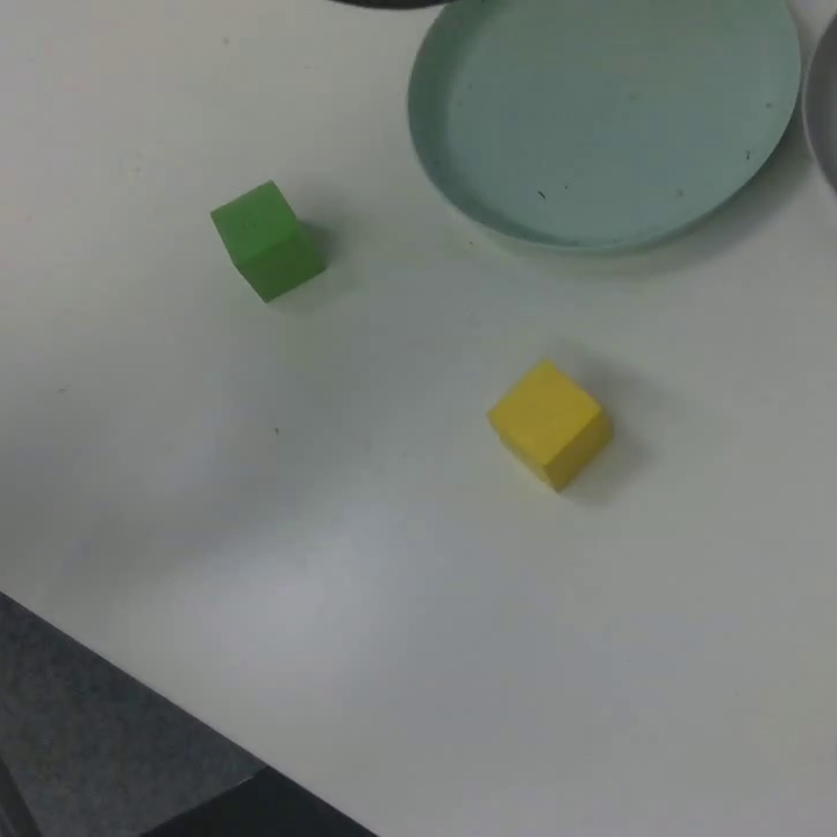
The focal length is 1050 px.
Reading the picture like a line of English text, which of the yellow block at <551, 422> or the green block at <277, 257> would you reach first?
the green block
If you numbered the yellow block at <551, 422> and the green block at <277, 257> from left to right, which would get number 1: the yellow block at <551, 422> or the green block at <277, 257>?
the green block
